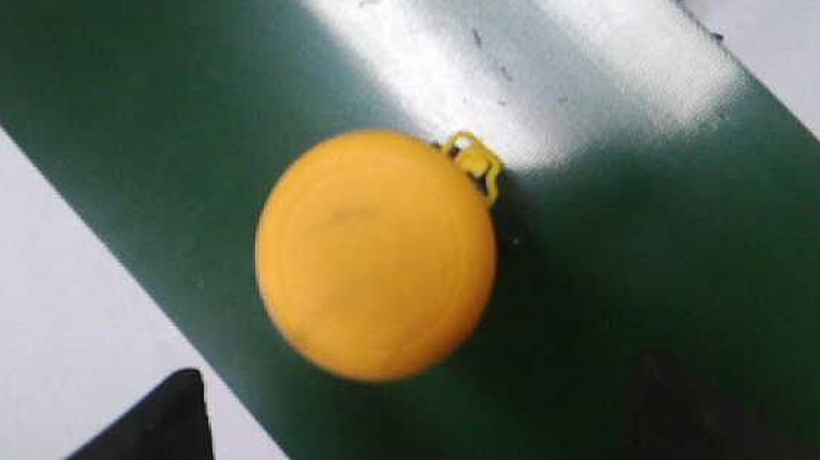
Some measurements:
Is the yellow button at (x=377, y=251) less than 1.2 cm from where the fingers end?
no
